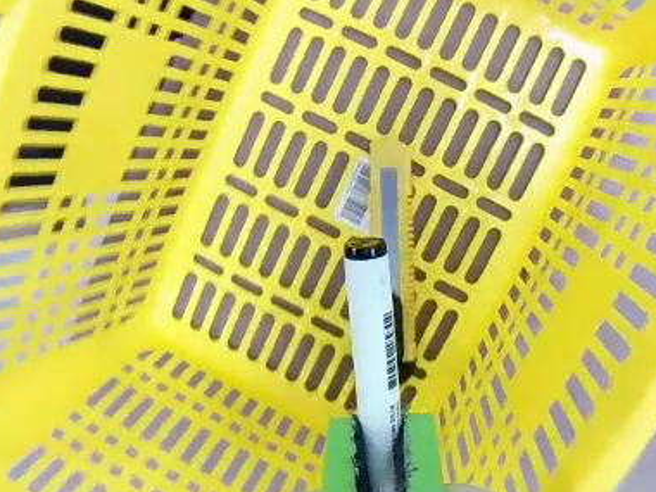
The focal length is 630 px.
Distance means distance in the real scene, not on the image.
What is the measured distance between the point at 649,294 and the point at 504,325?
0.130 meters

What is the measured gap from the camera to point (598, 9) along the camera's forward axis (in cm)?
27.4

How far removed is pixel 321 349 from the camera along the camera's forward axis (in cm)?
37.6

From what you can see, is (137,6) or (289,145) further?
(289,145)

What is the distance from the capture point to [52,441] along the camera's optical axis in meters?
0.279

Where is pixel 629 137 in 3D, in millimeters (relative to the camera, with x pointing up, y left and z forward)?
(52, -141, 268)

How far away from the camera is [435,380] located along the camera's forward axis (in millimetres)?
360

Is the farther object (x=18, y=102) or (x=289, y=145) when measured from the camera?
(x=289, y=145)

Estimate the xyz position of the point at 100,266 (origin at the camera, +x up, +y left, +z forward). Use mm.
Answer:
(-10, 119, 312)

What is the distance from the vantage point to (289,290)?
14.72 inches

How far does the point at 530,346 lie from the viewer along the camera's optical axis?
0.269 metres

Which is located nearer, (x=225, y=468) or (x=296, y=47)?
(x=225, y=468)

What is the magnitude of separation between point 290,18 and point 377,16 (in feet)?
0.162

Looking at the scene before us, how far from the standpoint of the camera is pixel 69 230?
0.897 feet

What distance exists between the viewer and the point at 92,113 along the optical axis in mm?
249

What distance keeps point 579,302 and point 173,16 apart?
0.215 m

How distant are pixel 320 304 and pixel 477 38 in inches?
7.07
